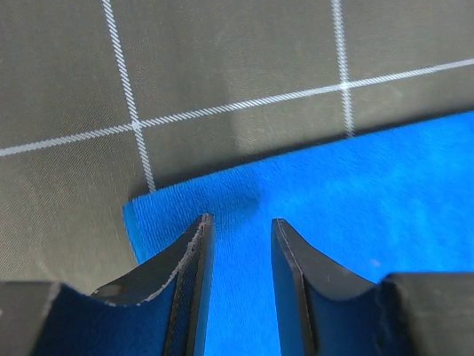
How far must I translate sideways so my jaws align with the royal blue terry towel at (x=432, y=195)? 10.6 cm right
